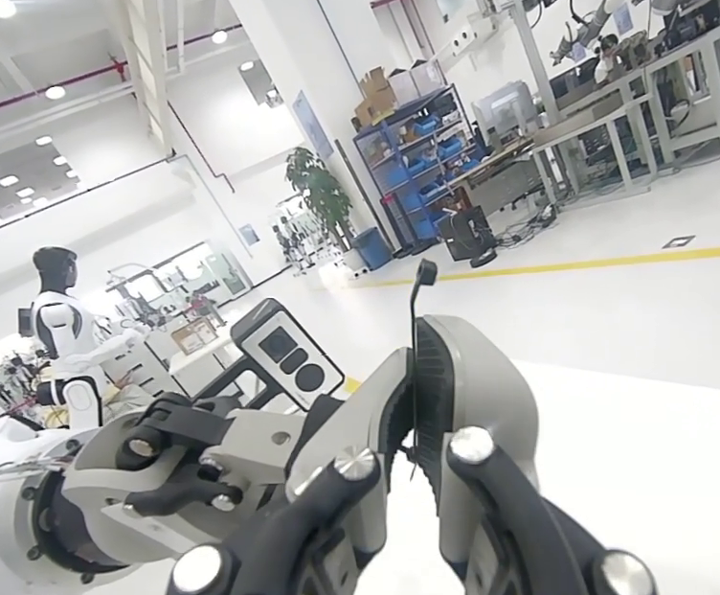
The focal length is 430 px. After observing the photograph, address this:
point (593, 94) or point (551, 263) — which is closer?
point (551, 263)

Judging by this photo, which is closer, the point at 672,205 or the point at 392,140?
the point at 672,205

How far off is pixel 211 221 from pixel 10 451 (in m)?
7.36

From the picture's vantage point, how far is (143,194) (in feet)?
22.78

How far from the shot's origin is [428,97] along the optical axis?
482.3 centimetres

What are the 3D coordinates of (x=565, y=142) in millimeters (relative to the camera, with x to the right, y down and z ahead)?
(1908, -1405, 3875)

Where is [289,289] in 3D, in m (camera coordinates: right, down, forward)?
(-0.995, -0.061, 6.601)

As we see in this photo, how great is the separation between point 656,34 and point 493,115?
53.03 inches

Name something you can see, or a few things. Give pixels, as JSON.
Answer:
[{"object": "zip tie", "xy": [425, 273]}]

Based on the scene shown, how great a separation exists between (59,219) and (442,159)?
5.26m

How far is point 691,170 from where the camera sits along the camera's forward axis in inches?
116.30

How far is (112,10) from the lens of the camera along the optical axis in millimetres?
5933

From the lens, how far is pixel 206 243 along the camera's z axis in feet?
23.30

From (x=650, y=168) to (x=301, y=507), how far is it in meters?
4.07

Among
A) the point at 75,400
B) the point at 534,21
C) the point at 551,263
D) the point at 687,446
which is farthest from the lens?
the point at 534,21

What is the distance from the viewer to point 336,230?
608.3cm

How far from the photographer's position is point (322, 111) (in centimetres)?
509.2

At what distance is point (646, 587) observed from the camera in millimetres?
55
